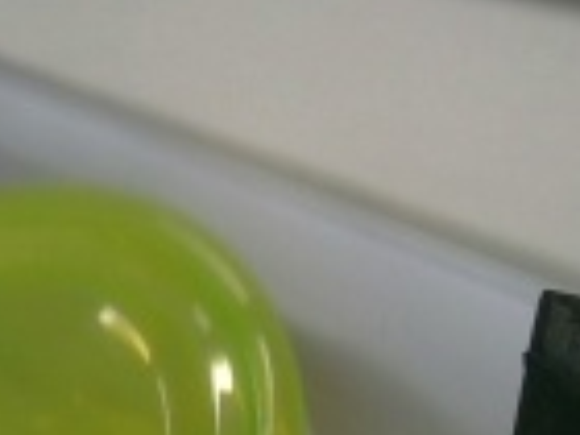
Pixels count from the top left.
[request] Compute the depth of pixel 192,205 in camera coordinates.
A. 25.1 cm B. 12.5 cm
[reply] A
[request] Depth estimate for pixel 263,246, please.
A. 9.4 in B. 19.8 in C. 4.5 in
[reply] A
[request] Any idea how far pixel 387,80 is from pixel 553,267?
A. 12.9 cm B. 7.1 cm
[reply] B
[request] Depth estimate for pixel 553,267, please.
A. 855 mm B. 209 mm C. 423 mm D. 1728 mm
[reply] B
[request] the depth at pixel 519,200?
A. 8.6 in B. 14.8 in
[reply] A
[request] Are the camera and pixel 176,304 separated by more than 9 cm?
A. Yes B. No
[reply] A
